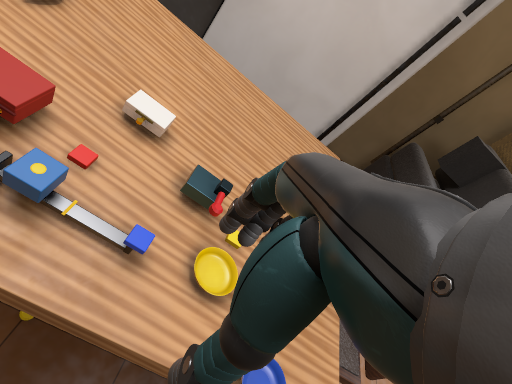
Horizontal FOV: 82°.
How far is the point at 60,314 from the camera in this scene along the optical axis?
0.417m

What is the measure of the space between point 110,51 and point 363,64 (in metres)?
1.220

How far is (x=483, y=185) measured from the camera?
7.460ft

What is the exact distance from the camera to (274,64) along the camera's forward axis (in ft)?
5.234

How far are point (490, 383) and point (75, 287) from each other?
0.523m

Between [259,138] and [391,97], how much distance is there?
221.6cm

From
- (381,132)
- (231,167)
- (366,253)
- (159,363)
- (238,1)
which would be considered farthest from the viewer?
(381,132)

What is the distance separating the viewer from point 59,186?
1.670 feet

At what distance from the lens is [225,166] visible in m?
0.807

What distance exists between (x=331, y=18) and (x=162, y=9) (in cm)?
80.1

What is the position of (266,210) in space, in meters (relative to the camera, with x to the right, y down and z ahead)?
(0.007, 0.013, 0.202)

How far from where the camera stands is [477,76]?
2441 millimetres

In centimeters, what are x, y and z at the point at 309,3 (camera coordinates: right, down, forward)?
(25.3, -89.1, 138.2)

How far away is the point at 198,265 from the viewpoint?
0.584 meters

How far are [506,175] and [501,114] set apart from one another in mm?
751

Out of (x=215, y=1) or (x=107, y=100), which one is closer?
(x=107, y=100)

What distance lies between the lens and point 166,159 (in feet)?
2.265

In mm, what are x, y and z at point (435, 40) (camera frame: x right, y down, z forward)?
(813, -686, 1325)

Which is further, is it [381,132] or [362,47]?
[381,132]

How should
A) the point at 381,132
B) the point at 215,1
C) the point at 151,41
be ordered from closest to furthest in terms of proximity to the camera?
the point at 151,41, the point at 215,1, the point at 381,132

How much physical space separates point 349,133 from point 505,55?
1316 millimetres

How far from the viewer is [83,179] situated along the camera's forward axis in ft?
1.777

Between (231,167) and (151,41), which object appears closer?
(231,167)
